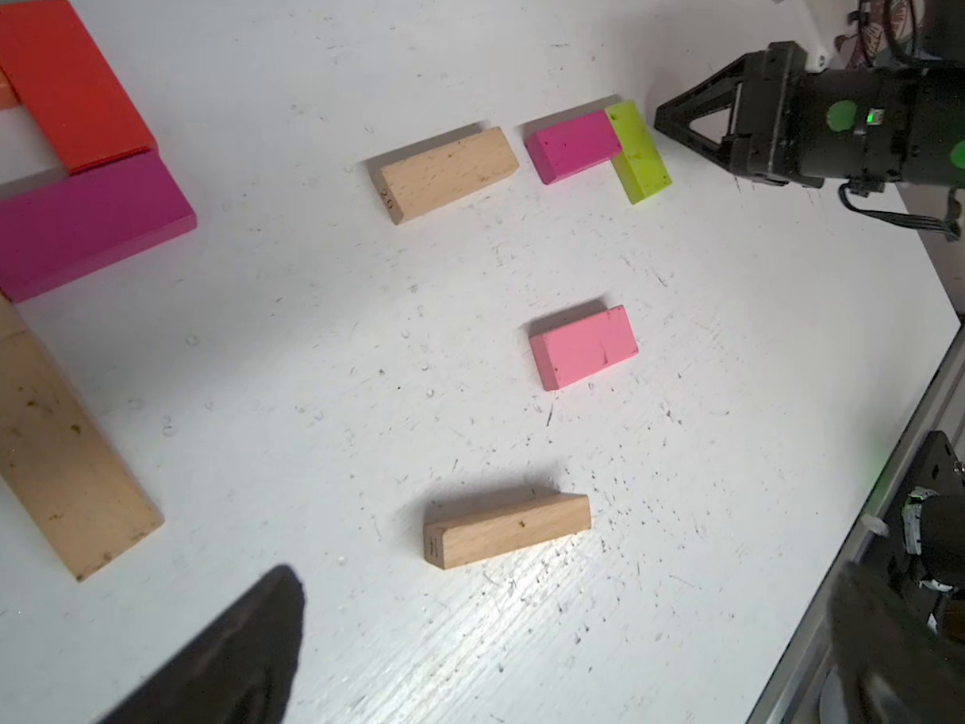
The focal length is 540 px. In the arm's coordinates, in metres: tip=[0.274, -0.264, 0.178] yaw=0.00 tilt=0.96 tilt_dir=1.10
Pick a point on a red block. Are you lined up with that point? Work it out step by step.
Red block: pixel (34, 34)
Going straight down, the gripper lands at: (350, 531)
Gap right in the picture ≈ -0.136 m
Gap up in the picture ≈ 0.161 m
Picture right, in the arm's axes = (cos(yaw), sin(yaw)) = (cos(0.00), sin(0.00)) = (1.000, 0.000)
Picture up, in the arm's axes = (-sin(yaw), cos(yaw)) = (0.000, 1.000)
Move = gap right × picture right + gap up × picture up = -0.136 × (1.000, 0.000) + 0.161 × (0.000, 1.000) = (-0.136, 0.161) m
New position = tip + move = (0.274, -0.264) + (-0.136, 0.161) = (0.138, -0.103) m
Length of the move = √((-0.136)² + 0.161²) = 0.211 m
Lined up (within 0.02 m)? 0.211 ≥ 0.02, so no
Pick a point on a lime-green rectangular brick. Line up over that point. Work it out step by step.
Lime-green rectangular brick: pixel (637, 163)
Going straight down, the gripper lands at: (350, 531)
Gap right in the picture ≈ 0.149 m
Gap up in the picture ≈ 0.204 m
Picture right, in the arm's axes = (cos(yaw), sin(yaw)) = (cos(0.00), sin(0.00)) = (1.000, 0.000)
Picture up, in the arm's axes = (-sin(yaw), cos(yaw)) = (0.000, 1.000)
Move = gap right × picture right + gap up × picture up = 0.149 × (1.000, 0.000) + 0.204 × (0.000, 1.000) = (0.149, 0.204) m
New position = tip + move = (0.274, -0.264) + (0.149, 0.204) = (0.423, -0.060) m
Length of the move = √(0.149² + 0.204²) = 0.253 m
Lined up before moving (within 0.02 m)? 0.253 ≥ 0.02, so no
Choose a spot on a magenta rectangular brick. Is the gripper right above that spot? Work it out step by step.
Magenta rectangular brick: pixel (44, 236)
Going straight down, the gripper lands at: (350, 531)
Gap right in the picture ≈ -0.117 m
Gap up in the picture ≈ 0.092 m
Picture right, in the arm's axes = (cos(yaw), sin(yaw)) = (cos(0.00), sin(0.00)) = (1.000, 0.000)
Picture up, in the arm's axes = (-sin(yaw), cos(yaw)) = (0.000, 1.000)
Move = gap right × picture right + gap up × picture up = -0.117 × (1.000, 0.000) + 0.092 × (0.000, 1.000) = (-0.117, 0.092) m
New position = tip + move = (0.274, -0.264) + (-0.117, 0.092) = (0.157, -0.172) m
Length of the move = √((-0.117)² + 0.092²) = 0.149 m
Lined up (within 0.02 m)? 0.149 ≥ 0.02, so no
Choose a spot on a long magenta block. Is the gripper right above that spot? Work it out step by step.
Long magenta block: pixel (578, 144)
Going straight down, the gripper lands at: (350, 531)
Gap right in the picture ≈ 0.103 m
Gap up in the picture ≈ 0.202 m
Picture right, in the arm's axes = (cos(yaw), sin(yaw)) = (cos(0.00), sin(0.00)) = (1.000, 0.000)
Picture up, in the arm's axes = (-sin(yaw), cos(yaw)) = (0.000, 1.000)
Move = gap right × picture right + gap up × picture up = 0.103 × (1.000, 0.000) + 0.202 × (0.000, 1.000) = (0.103, 0.202) m
New position = tip + move = (0.274, -0.264) + (0.103, 0.202) = (0.377, -0.062) m
Length of the move = √(0.103² + 0.202²) = 0.227 m
Lined up (within 0.02 m)? 0.227 ≥ 0.02, so no
